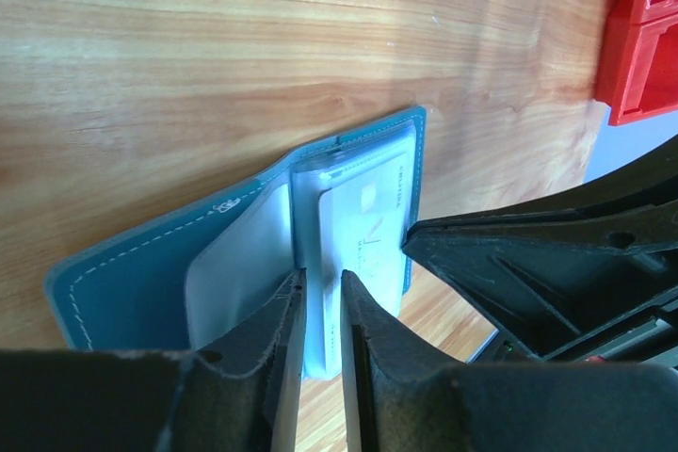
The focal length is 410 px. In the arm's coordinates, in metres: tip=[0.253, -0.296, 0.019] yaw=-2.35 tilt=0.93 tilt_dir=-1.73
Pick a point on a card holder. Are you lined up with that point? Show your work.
Card holder: at (114, 286)
Spot straight below the gripper: (321, 277)
Offset right in the image ≈ -0.067 m
Offset up in the image ≈ 0.021 m (as if seen from straight overhead; perspective puts the point's pixel below the landing spot)
Image right, in the arm's axes = (cos(yaw), sin(yaw)) = (cos(-2.35), sin(-2.35)) = (-0.703, -0.711)
Image up, in the arm's axes = (-sin(yaw), cos(yaw)) = (0.711, -0.703)
Move = offset right × image right + offset up × image up = -0.067 × (-0.703, -0.711) + 0.021 × (0.711, -0.703) = (0.062, 0.033) m
Target = tip + move = (0.253, -0.296) + (0.062, 0.033) = (0.315, -0.263) m
Distance to move = √(0.062² + 0.033²) = 0.070 m
Lined up (within 0.02 m)? 0.070 ≥ 0.02, so no
